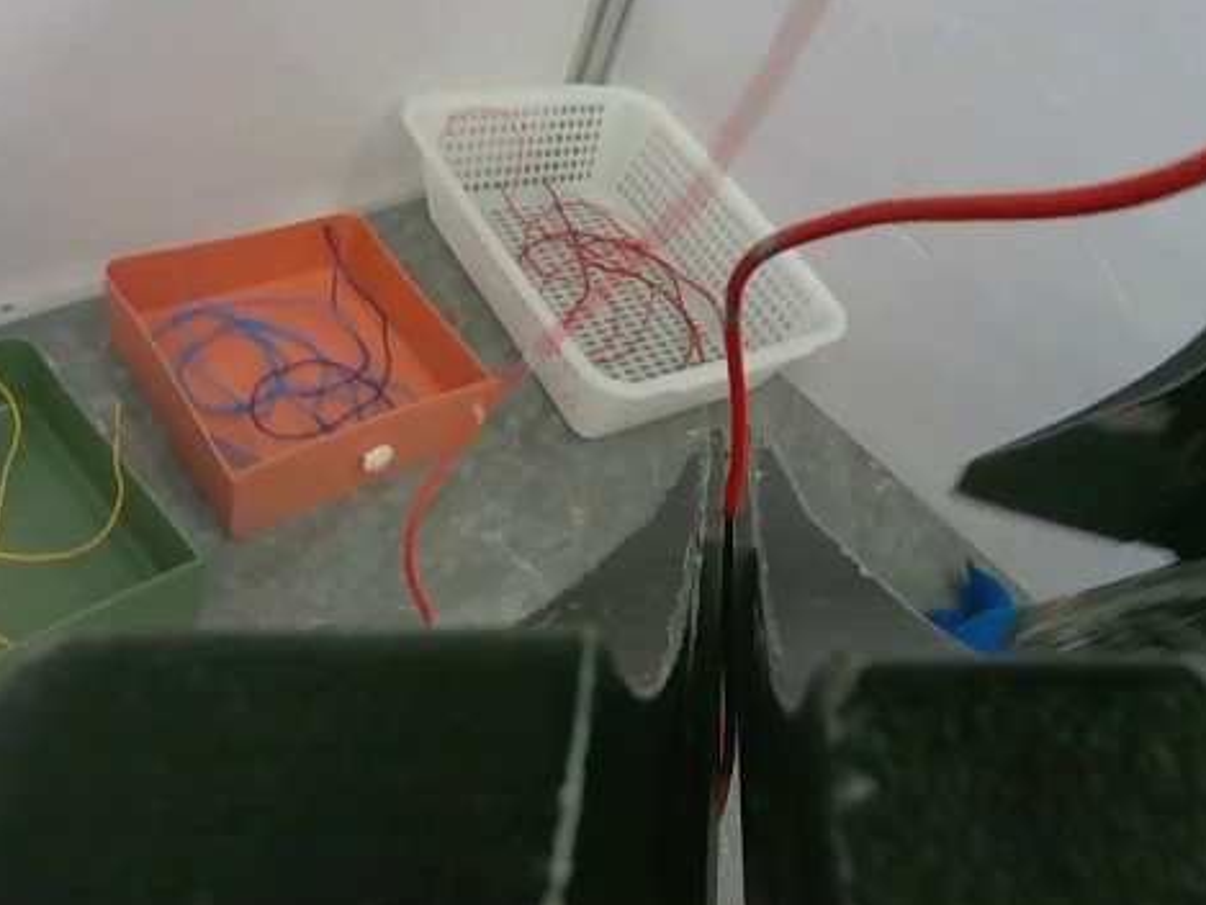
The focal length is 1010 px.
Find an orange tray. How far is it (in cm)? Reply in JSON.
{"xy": [279, 263], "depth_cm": 75.4}
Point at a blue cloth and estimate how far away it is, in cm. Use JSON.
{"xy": [981, 615], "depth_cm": 76.2}
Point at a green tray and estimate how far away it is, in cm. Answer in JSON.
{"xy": [45, 500], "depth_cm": 58.1}
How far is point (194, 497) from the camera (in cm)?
62.3
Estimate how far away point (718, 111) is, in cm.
93.3
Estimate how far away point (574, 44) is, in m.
0.971
